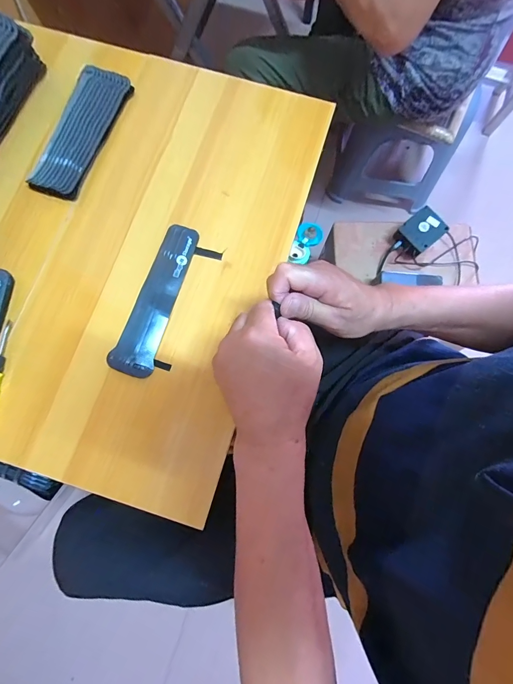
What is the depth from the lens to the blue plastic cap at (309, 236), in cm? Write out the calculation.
Edge pixels: (296, 234), (323, 234)
Real size across the view: about 6.5 cm
Size in the image = 323 - 296 = 27 px
Focal length: about 320 px
Distance from the camera = focal length * real size / size in the image = 320 * 6.5 / 27 = 77.0 cm
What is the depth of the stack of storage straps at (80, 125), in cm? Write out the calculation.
Edge pixels: (112, 71), (51, 196)
Real size across the view: about 19.3 cm
Size in the image = sqrt((112 - 51)^2 + (196 - 71)^2) = 139 px
Distance from the camera = focal length * real size / size in the image = 320 * 19.3 / 139 = 44.4 cm
